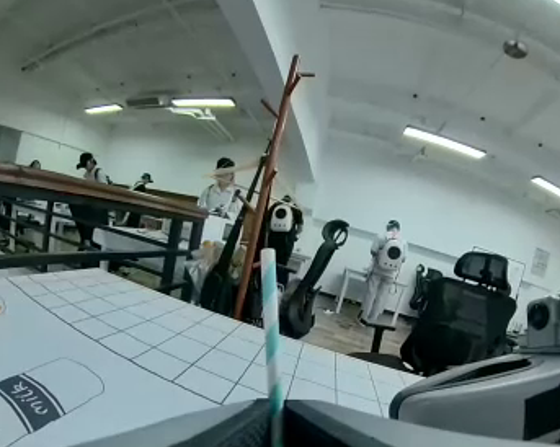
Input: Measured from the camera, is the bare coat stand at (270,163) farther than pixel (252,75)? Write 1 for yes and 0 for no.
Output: 0
